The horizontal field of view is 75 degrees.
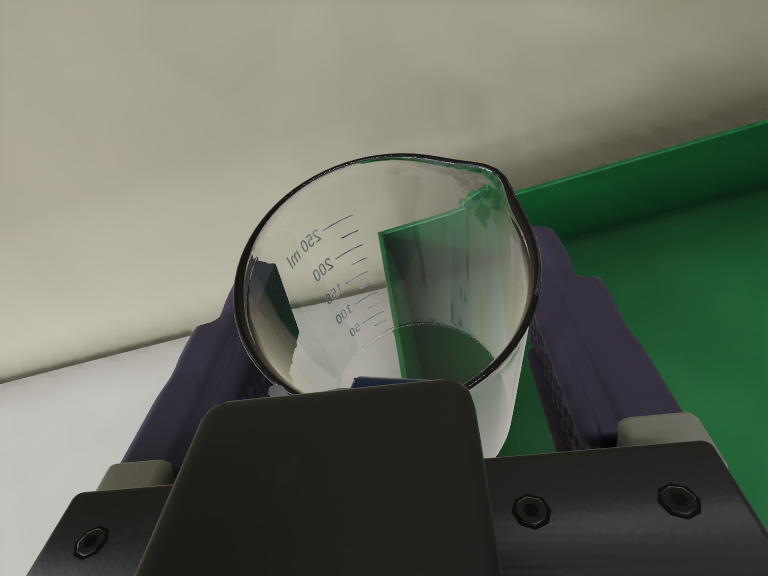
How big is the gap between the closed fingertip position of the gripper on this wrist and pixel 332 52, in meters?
0.141

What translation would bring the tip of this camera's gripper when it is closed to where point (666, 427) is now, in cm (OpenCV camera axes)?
(4.1, 2.4, -7.8)

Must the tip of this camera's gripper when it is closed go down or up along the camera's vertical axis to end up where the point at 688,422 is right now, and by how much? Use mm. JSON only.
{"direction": "down", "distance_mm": 23}

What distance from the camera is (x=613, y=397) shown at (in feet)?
0.290

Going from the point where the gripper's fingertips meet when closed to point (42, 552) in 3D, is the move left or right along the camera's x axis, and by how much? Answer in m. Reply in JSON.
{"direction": "left", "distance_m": 0.053}

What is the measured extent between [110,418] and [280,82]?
0.984 ft

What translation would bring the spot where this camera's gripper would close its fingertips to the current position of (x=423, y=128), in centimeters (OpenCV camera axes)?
(1.8, -8.8, 12.4)

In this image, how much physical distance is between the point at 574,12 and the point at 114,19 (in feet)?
0.682

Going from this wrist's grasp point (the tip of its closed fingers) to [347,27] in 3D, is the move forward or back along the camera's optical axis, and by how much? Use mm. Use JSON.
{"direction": "forward", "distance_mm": 73}

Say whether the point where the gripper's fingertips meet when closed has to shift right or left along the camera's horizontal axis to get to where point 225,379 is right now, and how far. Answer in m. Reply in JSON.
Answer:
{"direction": "left", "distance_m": 0.040}

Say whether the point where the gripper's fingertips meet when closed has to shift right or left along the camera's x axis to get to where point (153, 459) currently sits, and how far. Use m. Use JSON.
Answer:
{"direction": "left", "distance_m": 0.048}

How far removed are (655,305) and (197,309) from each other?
0.321m

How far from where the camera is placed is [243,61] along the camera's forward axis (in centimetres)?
23.9

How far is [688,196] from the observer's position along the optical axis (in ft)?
0.938

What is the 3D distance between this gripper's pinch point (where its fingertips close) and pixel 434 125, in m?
0.154

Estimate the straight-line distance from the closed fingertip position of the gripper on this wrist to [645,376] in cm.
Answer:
8.1

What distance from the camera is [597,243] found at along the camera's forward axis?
297 mm

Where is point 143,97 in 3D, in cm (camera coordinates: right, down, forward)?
(-11.8, -9.4, 24.8)

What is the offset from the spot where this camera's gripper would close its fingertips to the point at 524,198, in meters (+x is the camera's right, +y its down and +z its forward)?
(0.071, -0.047, 0.111)

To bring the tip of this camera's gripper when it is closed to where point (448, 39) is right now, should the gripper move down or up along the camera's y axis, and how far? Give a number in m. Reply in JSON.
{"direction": "up", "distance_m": 0.118}
